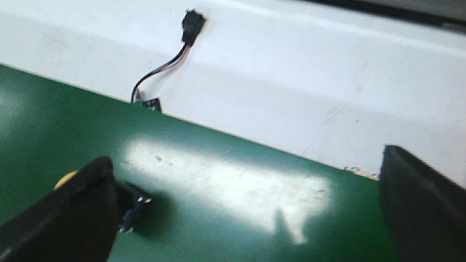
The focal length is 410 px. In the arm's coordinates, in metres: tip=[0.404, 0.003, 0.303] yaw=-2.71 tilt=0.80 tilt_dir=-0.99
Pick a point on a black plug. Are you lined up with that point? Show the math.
Black plug: pixel (193, 22)
Where the gripper would land if it went straight down: (296, 228)
Offset right in the image ≈ -0.100 m
Offset up in the image ≈ 0.217 m
Image right, in the arm's axes = (cos(yaw), sin(yaw)) = (cos(-2.71), sin(-2.71)) = (-0.908, -0.418)
Image up, in the arm's axes = (-sin(yaw), cos(yaw)) = (0.418, -0.908)
Move = offset right · image right + offset up · image up = -0.100 · (-0.908, -0.418) + 0.217 · (0.418, -0.908) = (0.182, -0.155) m
Target = tip + move = (0.404, 0.003) + (0.182, -0.155) = (0.586, -0.152) m
Distance to move = √(0.182² + (-0.155)²) = 0.239 m
Lined up (within 0.02 m)? 0.239 ≥ 0.02, so no
